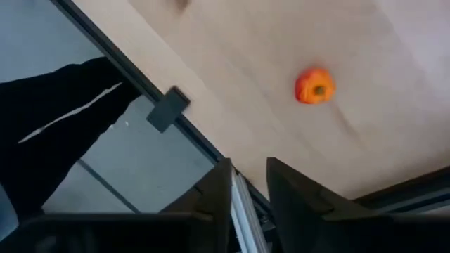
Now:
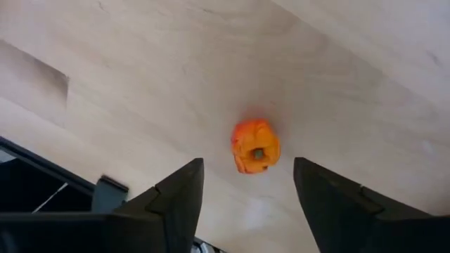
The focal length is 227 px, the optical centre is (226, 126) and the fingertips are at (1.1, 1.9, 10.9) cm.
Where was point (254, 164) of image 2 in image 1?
[312, 97]
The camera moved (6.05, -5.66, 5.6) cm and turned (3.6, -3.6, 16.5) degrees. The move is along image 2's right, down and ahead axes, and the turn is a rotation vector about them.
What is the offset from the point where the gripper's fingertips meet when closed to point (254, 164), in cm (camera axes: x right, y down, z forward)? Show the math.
Same point in image 1: (312, 97)
Lens distortion: small
Without the rotation = (312, 97) rotated by (-3.6, 3.6, -16.5) degrees = (318, 85)
Disparity in y = 85 - 164 = -79 px
Pixels from centre = 85 - 126 = -41 px
Depth = (focal length * move down - pixels from centre * move ahead) / disparity = (227 * (-5.66) - (-41) * 5.6) / (-79) = (-1284.82 - (-229.6)) / (-79) = -1055.22 / (-79) = 13.4 cm
Right of the camera = (x - centre x) * depth / focal length = (254 - 226) * 13.4 / 227 = 1.7 cm
Down from the camera = (y - centre y) * depth / focal length = (164 - 126) * 13.4 / 227 = 2.2 cm
From the fingertips = (right, down, depth) - fingertips = (1.7, 2.2, 13.4) - (1.1, 1.9, 10.9) = (0.6, 0.3, 2.5) cm
Between the fingers? no
